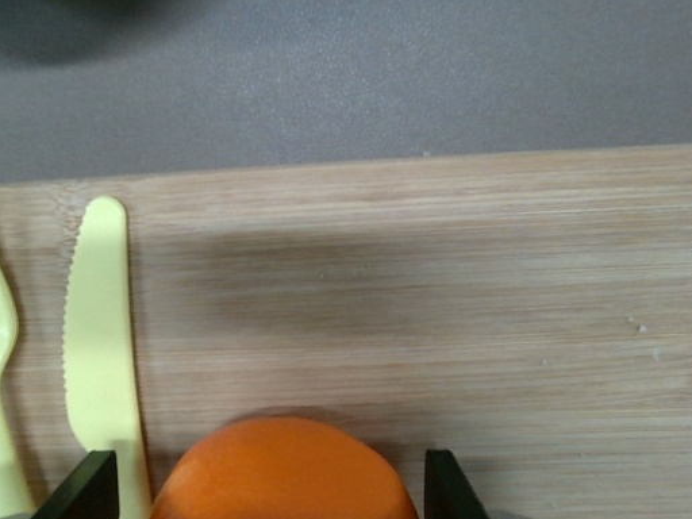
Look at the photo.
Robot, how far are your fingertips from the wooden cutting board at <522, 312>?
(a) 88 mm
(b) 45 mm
a

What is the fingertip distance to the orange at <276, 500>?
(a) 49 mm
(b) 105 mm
a

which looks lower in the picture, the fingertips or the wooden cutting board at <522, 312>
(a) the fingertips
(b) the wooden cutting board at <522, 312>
a

